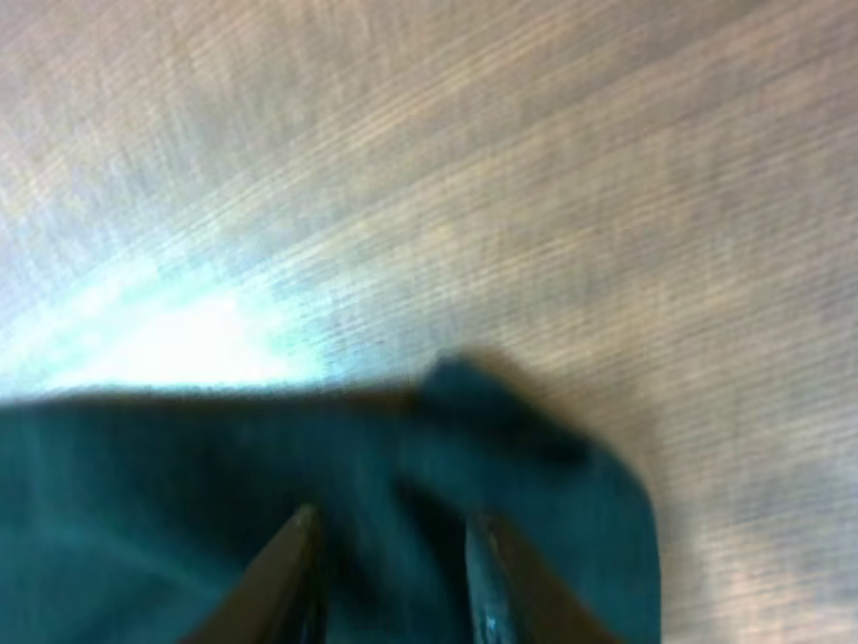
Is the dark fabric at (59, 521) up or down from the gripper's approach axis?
down

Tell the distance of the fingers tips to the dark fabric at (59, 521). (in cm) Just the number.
16

